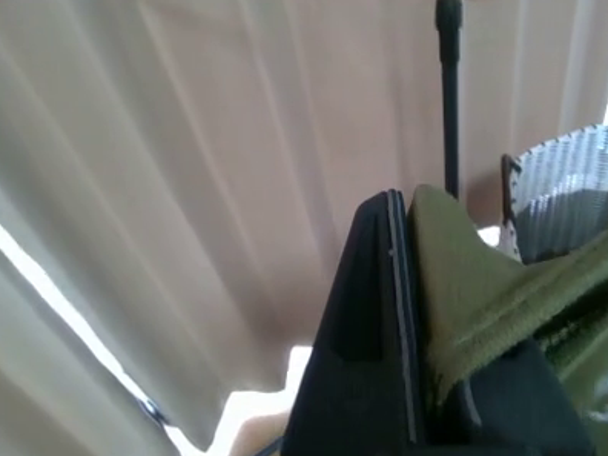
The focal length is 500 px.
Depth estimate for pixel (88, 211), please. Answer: 73.4 cm from the camera.
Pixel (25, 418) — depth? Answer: 87.7 cm.
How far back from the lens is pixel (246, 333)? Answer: Around 99.1 cm.
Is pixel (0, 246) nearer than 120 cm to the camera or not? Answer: yes
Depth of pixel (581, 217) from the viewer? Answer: Roughly 102.1 cm.
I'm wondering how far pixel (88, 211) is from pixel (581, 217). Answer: They're about 93.9 cm apart.
